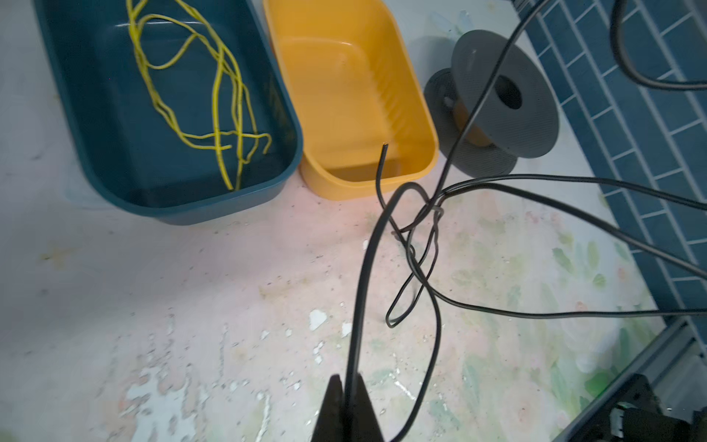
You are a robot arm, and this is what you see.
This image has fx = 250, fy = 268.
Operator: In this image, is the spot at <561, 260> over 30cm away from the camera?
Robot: yes
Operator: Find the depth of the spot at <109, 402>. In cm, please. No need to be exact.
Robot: Approximately 20cm.
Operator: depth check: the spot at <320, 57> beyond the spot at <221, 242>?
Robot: yes
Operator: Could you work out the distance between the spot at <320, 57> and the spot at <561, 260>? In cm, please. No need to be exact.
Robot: approx 48cm
